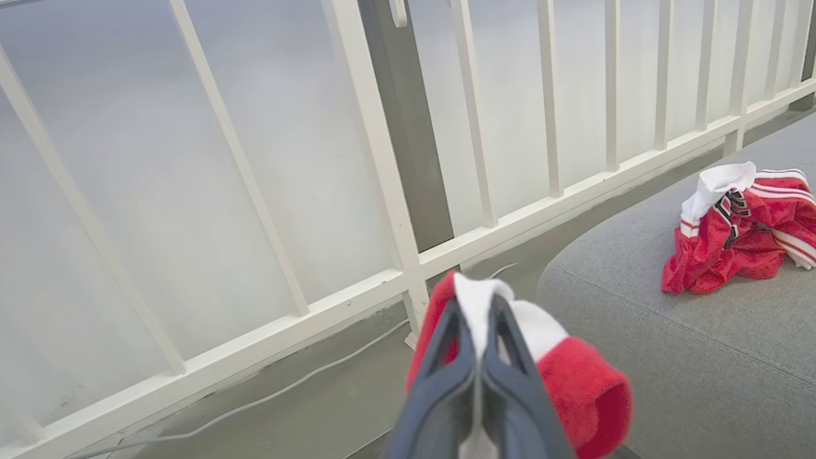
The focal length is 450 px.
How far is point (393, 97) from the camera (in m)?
0.902
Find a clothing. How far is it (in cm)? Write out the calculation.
Location: (753, 219)
Opposite edges: (732, 165), (757, 278)
Size in the image = √((757 − 732)² + (278 − 165)²) = 116 px
Actual size ≈ 12.9 cm
Distance from the camera = focal length × actual size / size in the image = 450 × 12.9 / 116 = 50.0 cm
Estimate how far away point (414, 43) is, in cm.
88.8
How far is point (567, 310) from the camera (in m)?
0.611
